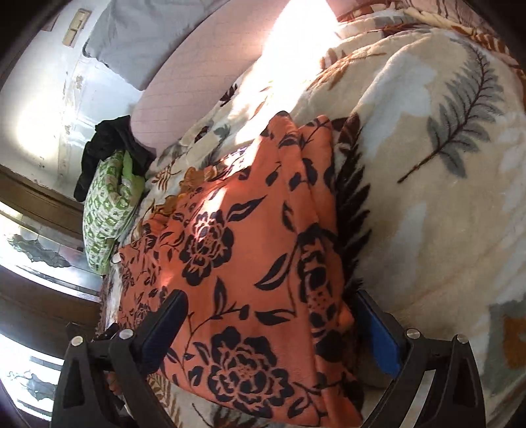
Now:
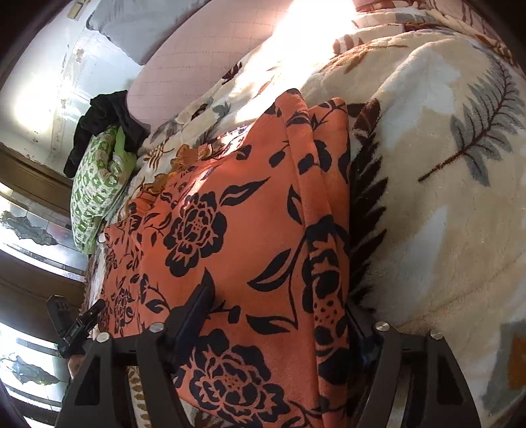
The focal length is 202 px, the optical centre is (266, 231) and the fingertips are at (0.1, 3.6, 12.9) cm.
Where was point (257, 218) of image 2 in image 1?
[258, 230]
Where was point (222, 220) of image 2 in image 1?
[230, 234]
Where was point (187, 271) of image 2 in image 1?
[202, 280]
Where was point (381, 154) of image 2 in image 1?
[363, 163]
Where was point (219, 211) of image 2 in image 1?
[227, 227]
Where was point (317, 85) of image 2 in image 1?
[305, 103]
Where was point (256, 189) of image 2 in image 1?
[256, 206]
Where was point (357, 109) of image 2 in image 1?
[341, 124]
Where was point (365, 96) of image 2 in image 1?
[347, 111]
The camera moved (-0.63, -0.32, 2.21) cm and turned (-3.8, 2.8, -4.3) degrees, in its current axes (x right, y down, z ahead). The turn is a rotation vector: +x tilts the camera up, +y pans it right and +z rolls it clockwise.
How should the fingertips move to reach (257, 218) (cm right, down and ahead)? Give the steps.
Same point in image 1: (258, 230)
Lens distortion: small
With the camera's turn undone = (258, 230) rotated by (3.8, -2.8, 4.3) degrees = (249, 216)
Shift in x = 249 - 257 = -8 px, too small to triangulate
Depth ≈ 11.2 cm
Right of the camera = (x - centre x) · depth / focal length = (257 - 266) · 11.2 / 202 = -0.5 cm
Down from the camera = (y - centre y) · depth / focal length = (218 - 231) · 11.2 / 202 = -0.7 cm
Offset = (right, down, depth) - fingertips = (-0.5, -0.7, 11.2) - (0.1, 3.6, 12.9) = (-0.6, -4.3, -1.7) cm
Between the fingers? no
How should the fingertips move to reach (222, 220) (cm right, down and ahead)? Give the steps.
Same point in image 1: (230, 234)
Lens distortion: small
With the camera's turn undone = (230, 234) rotated by (3.8, -2.8, 4.3) degrees = (220, 217)
Shift in y = 217 - 220 = -3 px, too small to triangulate
Depth ≈ 12.7 cm
Right of the camera = (x - centre x) · depth / focal length = (222 - 266) · 12.7 / 202 = -2.8 cm
Down from the camera = (y - centre y) · depth / focal length = (220 - 231) · 12.7 / 202 = -0.7 cm
Offset = (right, down, depth) - fingertips = (-2.8, -0.7, 12.7) - (0.1, 3.6, 12.9) = (-2.9, -4.3, -0.2) cm
Between the fingers? no
